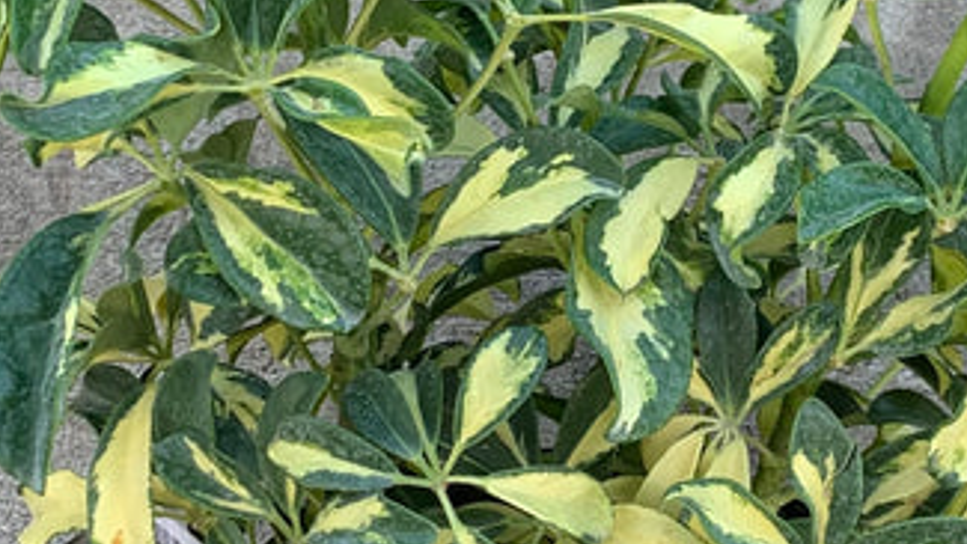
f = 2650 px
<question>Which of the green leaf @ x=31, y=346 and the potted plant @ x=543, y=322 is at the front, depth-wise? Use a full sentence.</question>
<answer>In the depth comparison of the green leaf @ x=31, y=346 and the potted plant @ x=543, y=322, the closer one is the green leaf.</answer>
